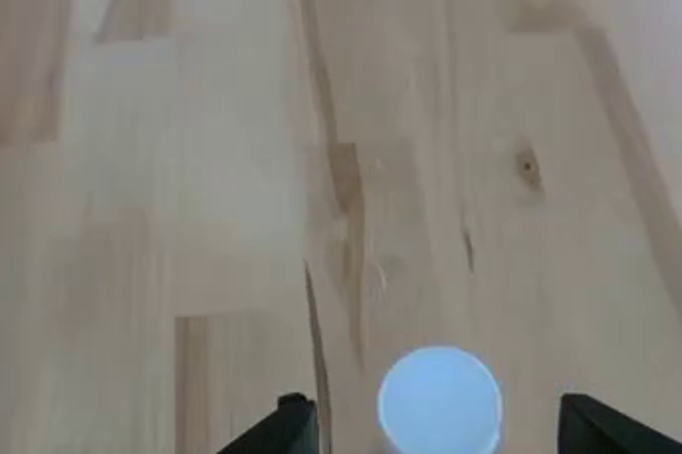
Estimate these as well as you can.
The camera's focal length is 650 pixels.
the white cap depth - 135 mm
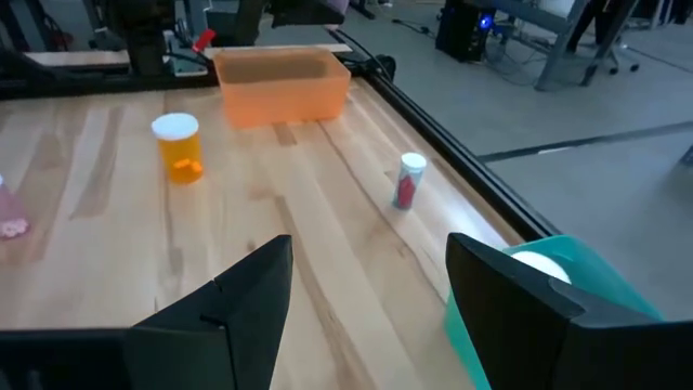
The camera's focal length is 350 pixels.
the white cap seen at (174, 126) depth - 364 mm
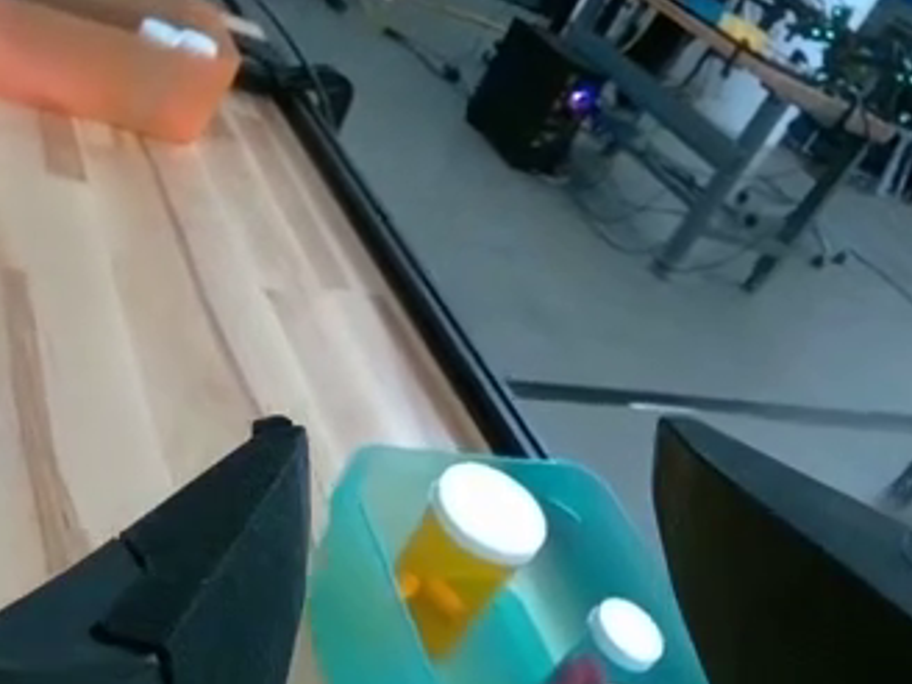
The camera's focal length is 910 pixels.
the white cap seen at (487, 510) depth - 337 mm
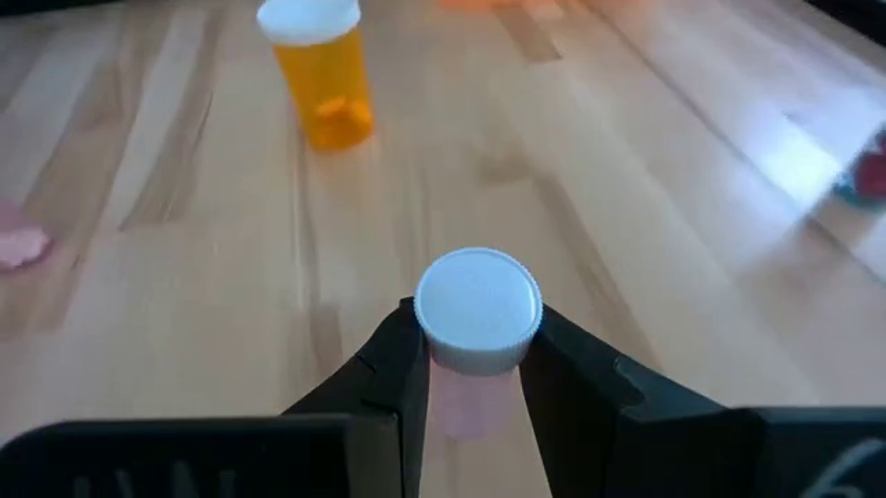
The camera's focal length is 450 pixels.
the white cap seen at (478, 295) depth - 90 mm
